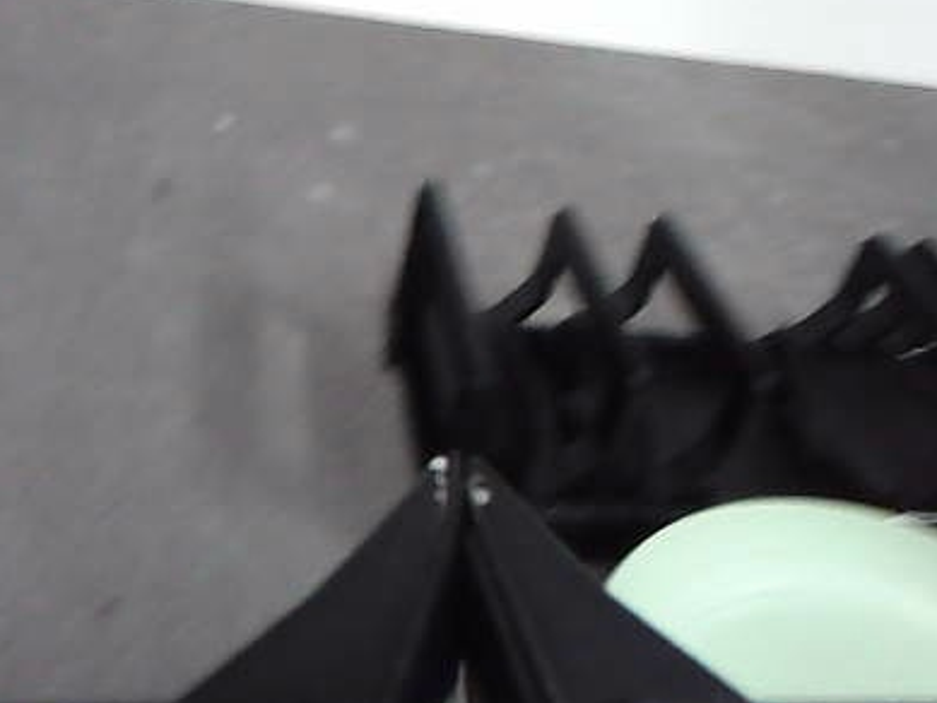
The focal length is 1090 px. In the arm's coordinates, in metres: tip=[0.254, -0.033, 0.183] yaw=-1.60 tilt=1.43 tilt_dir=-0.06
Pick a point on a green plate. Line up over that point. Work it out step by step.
Green plate: pixel (875, 622)
Where the gripper would land: below the picture
Gap right in the picture ≈ 0.172 m
Gap up in the picture ≈ 0.162 m
Picture right, in the arm's axes = (cos(yaw), sin(yaw)) = (cos(-1.60), sin(-1.60)) = (-0.029, -1.000)
Picture up, in the arm's axes = (-sin(yaw), cos(yaw)) = (1.000, -0.029)
Move = gap right · picture right + gap up · picture up = 0.172 · (-0.029, -1.000) + 0.162 · (1.000, -0.029) = (0.157, -0.177) m
New position = tip + move = (0.254, -0.033) + (0.157, -0.177) = (0.411, -0.210) m
Length of the move = √(0.157² + (-0.177)²) = 0.237 m
Lined up before the move (within 0.02 m)? 0.237 ≥ 0.02, so no
